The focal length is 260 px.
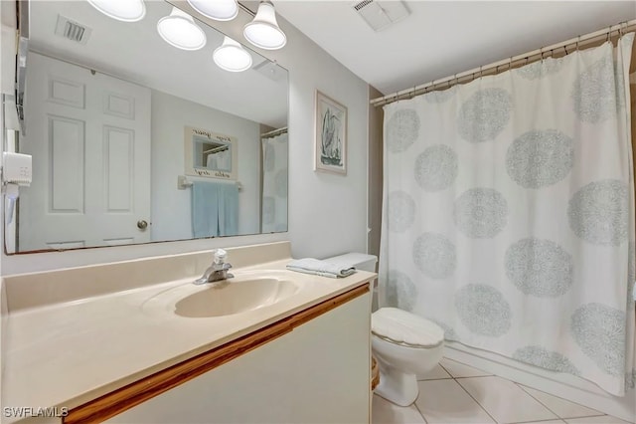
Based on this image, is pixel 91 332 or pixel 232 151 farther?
pixel 232 151

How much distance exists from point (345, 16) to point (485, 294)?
181 centimetres

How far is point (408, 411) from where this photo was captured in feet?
4.38

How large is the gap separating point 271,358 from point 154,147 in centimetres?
82

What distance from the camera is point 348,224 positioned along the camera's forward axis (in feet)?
6.22

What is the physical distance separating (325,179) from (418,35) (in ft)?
3.27

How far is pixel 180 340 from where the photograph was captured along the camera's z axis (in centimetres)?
50

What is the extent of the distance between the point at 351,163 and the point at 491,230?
100 cm

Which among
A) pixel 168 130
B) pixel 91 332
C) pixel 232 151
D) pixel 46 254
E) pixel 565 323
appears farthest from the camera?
pixel 565 323

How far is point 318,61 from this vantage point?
5.28ft

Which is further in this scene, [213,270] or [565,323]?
[565,323]

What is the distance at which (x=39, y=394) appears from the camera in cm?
35

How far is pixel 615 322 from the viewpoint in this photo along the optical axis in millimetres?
1240

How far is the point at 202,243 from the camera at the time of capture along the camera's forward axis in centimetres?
106

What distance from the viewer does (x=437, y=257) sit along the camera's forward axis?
1790mm

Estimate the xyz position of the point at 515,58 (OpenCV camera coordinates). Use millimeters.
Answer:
(1170, -910, 1533)

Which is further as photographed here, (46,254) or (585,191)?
(585,191)

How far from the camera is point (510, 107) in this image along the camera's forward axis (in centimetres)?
154

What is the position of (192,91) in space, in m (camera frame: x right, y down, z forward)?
(-0.51, -0.49, 1.05)

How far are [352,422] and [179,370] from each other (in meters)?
0.74

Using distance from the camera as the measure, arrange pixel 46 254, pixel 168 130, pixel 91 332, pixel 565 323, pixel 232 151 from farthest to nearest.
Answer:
pixel 565 323 → pixel 232 151 → pixel 168 130 → pixel 46 254 → pixel 91 332

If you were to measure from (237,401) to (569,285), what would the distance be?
1716 mm

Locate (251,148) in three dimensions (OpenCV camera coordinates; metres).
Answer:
(-0.32, -0.31, 1.25)
